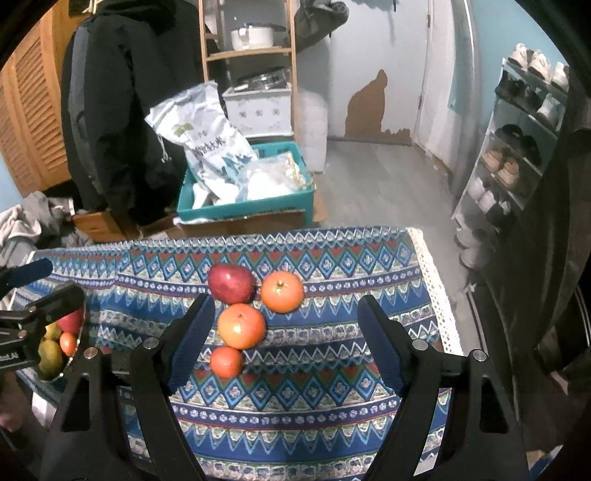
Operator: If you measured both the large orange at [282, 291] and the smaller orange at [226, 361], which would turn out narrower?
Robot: the smaller orange
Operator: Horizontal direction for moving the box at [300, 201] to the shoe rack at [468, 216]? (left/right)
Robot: right
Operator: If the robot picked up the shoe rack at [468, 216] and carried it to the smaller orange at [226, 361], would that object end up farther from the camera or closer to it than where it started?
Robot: closer
